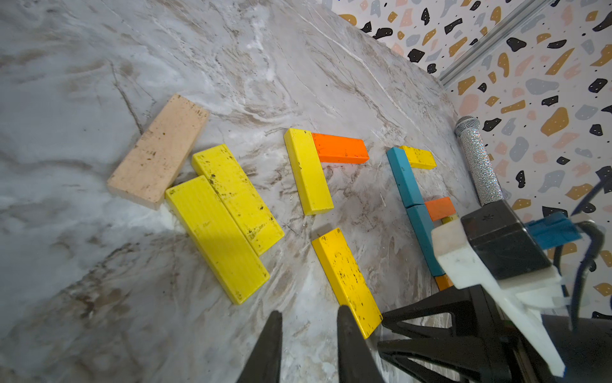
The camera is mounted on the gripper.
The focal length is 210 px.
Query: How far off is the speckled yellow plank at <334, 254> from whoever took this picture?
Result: Along the camera's viewing axis, the speckled yellow plank at <334, 254> is 20 centimeters out.
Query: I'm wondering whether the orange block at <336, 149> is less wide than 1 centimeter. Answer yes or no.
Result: No.
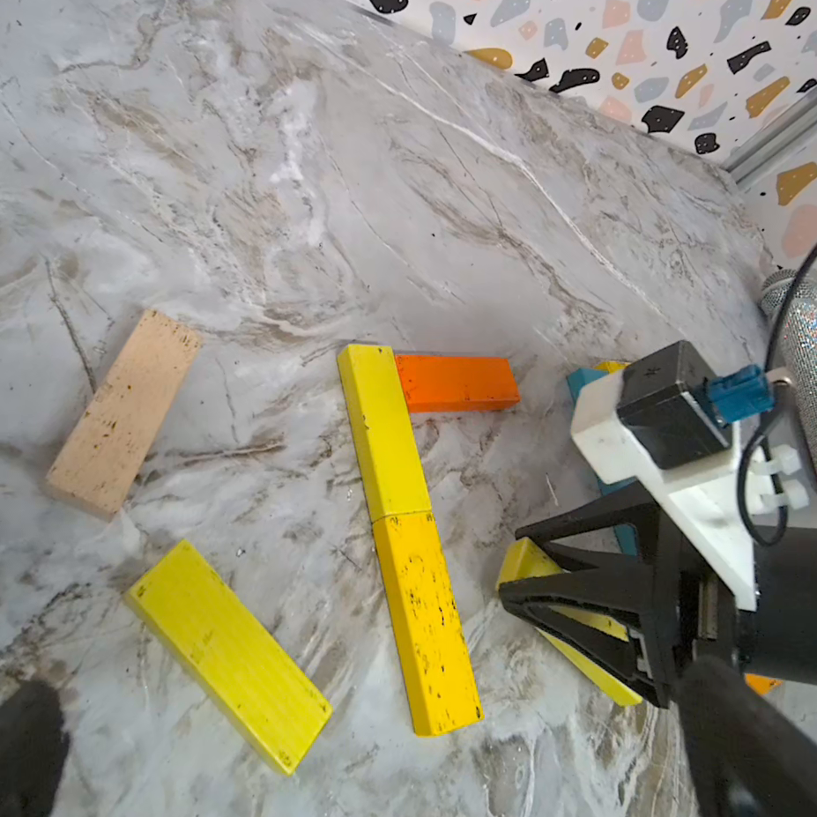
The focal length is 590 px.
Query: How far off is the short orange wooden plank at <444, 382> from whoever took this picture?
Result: Along the camera's viewing axis, the short orange wooden plank at <444, 382> is 34 centimeters out.
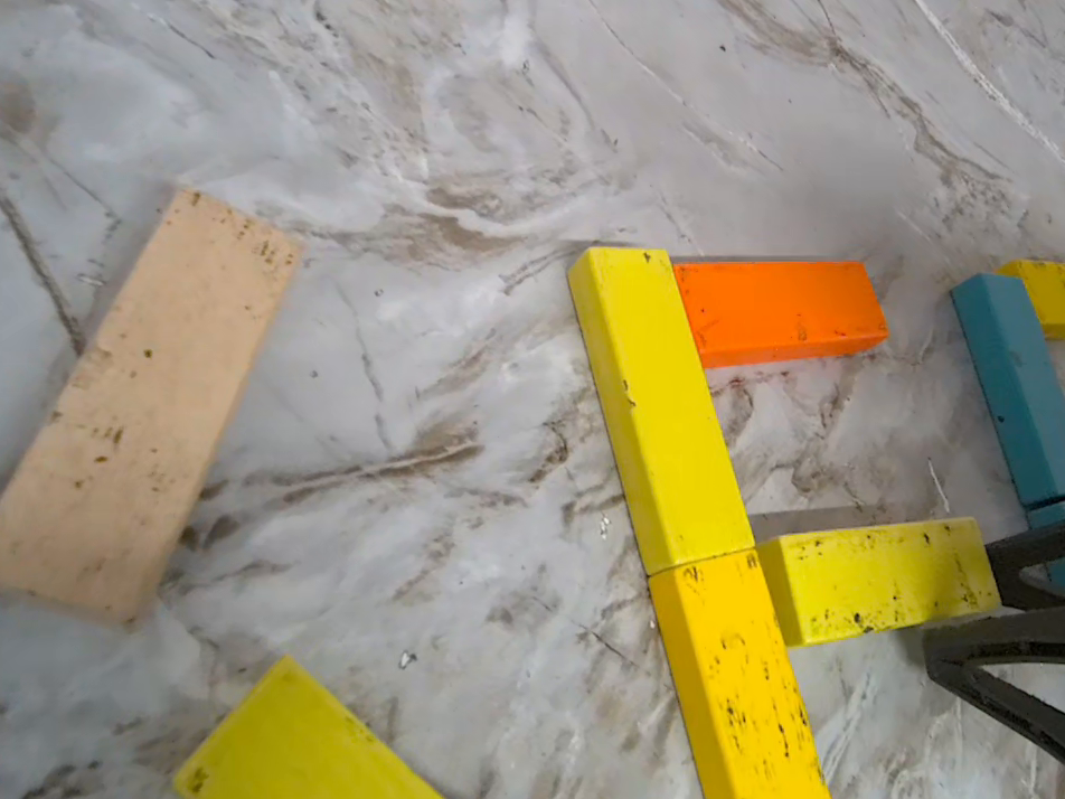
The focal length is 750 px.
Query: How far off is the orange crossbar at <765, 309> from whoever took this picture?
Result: Along the camera's viewing axis, the orange crossbar at <765, 309> is 25 centimeters out.
